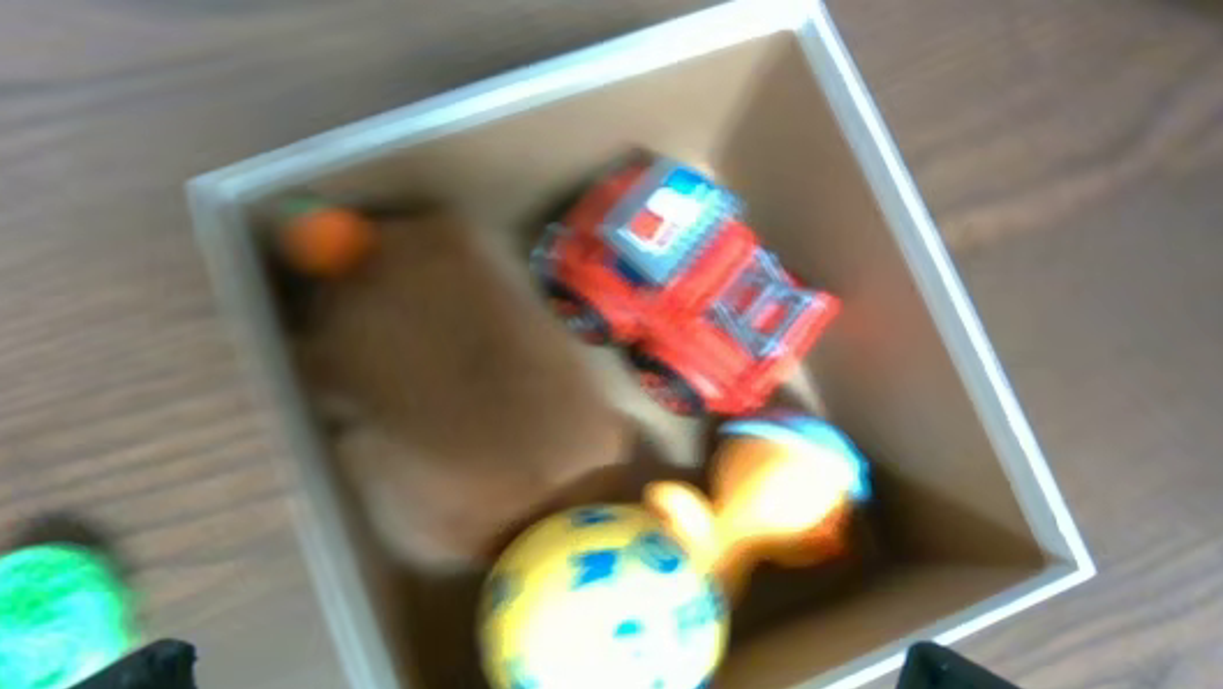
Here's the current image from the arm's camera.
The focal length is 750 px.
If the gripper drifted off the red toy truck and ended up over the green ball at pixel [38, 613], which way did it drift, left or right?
left
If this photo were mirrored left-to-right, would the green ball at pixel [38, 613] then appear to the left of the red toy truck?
no
